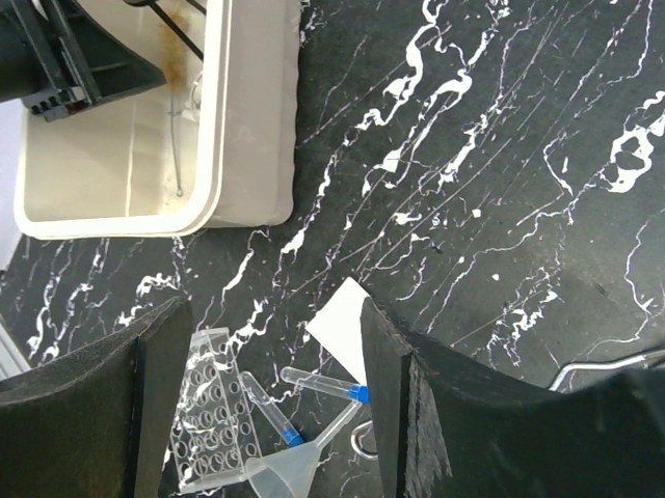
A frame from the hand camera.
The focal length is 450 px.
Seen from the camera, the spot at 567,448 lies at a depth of 46 mm.
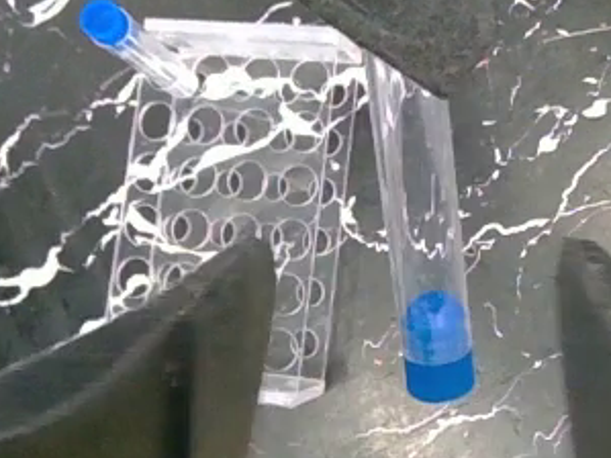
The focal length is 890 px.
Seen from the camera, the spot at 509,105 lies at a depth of 324 mm.
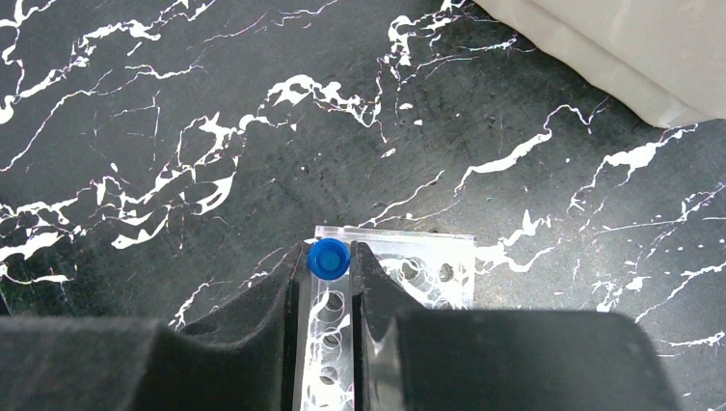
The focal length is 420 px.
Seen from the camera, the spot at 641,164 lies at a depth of 230 mm.
